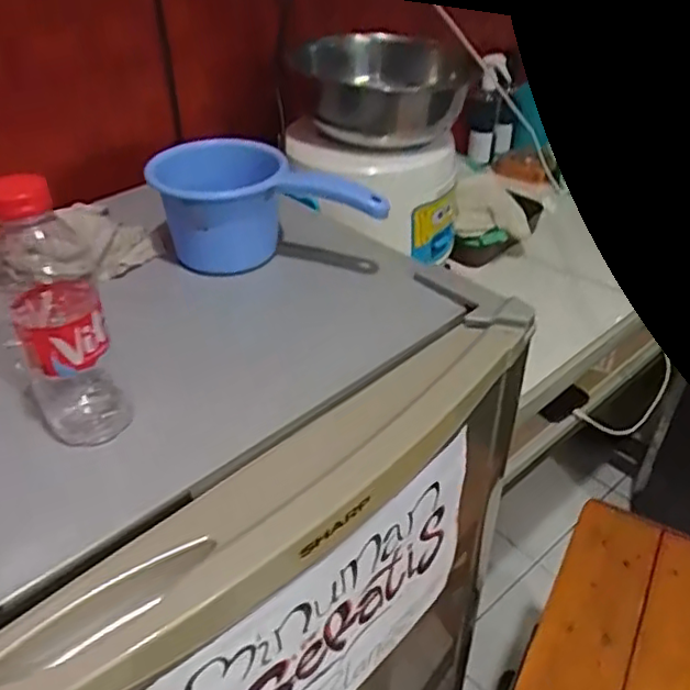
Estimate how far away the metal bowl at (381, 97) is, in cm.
80.7
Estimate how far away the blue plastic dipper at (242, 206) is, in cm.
61.6
